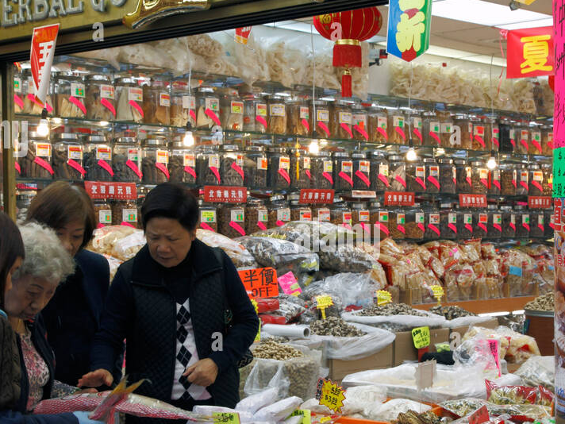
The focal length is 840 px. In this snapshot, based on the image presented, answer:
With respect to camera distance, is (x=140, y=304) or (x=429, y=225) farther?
(x=429, y=225)

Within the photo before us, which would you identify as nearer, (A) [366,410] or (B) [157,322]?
(B) [157,322]

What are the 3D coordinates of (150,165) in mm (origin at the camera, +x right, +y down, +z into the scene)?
(-986, -343, 6405)

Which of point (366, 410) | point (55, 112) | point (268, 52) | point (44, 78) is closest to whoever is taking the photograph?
point (366, 410)

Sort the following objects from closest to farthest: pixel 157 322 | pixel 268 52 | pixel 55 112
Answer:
1. pixel 157 322
2. pixel 55 112
3. pixel 268 52

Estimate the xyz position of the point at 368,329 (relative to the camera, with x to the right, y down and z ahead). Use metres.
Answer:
(0.50, 0.68, 4.81)

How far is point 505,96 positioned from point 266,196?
3.49 metres

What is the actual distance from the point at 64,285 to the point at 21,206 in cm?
298

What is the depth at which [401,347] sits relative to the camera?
198 inches

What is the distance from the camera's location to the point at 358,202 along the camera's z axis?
806cm

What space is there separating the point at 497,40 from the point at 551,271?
271cm

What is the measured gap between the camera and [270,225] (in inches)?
282

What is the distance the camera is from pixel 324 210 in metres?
7.64

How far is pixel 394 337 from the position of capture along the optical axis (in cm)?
489

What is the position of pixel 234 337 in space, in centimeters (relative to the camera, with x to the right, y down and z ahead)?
(-16, 42, 282)

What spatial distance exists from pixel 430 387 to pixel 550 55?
3.91 meters

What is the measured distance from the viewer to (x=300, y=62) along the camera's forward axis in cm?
743

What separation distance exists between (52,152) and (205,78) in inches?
56.0

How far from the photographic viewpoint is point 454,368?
4.18 m

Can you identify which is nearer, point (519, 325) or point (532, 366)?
point (532, 366)

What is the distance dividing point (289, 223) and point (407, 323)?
165cm

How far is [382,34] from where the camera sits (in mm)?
8361

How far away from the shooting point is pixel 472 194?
351 inches
